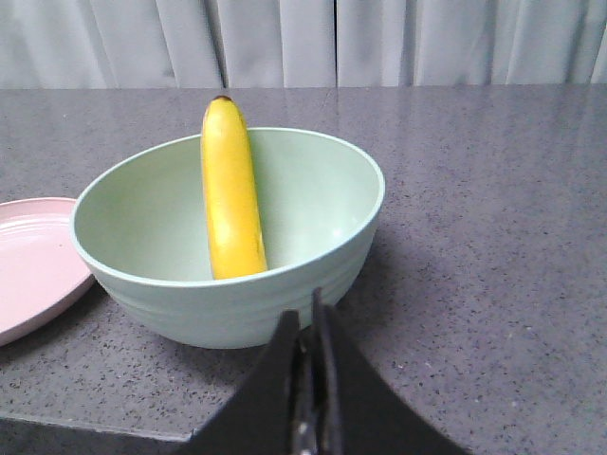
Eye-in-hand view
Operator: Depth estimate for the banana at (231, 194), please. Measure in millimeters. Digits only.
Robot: 339
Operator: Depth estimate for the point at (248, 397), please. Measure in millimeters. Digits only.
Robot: 76
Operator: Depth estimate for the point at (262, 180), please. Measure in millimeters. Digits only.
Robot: 396
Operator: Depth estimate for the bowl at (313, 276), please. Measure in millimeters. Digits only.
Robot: 241
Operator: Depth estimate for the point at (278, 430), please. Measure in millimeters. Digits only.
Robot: 66
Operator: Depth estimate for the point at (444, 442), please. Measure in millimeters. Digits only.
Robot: 63
